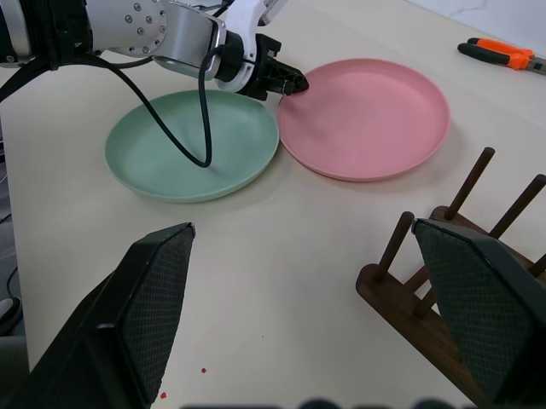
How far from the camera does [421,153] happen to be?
0.38m

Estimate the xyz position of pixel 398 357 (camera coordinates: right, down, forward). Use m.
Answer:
(0.095, 0.112, 0.245)

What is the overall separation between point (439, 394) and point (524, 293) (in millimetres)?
213

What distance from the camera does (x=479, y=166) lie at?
0.846ft

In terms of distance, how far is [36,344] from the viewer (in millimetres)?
257

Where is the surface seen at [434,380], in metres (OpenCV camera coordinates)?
(0.117, 0.124, 0.235)

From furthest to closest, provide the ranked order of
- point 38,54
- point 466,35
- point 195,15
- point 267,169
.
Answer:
point 466,35, point 267,169, point 195,15, point 38,54

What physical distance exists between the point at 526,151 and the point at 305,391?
14.55 inches

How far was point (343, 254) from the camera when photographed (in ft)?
0.99

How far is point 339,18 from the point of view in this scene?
2.031ft

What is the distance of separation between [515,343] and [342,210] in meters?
0.27

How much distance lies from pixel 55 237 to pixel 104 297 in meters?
0.30

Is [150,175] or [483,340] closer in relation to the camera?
[483,340]

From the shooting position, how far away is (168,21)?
28.6 centimetres

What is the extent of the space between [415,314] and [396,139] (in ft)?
0.73

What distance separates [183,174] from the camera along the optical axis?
1.184 feet

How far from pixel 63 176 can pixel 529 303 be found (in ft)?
1.35

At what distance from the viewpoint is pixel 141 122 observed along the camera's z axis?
409mm

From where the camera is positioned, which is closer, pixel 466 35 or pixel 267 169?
pixel 267 169

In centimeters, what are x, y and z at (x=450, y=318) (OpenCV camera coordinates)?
(4.6, 2.9, 8.4)

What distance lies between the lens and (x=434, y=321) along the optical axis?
0.24 m

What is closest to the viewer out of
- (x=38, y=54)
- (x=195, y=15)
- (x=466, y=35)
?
(x=38, y=54)

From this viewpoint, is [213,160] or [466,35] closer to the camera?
[213,160]
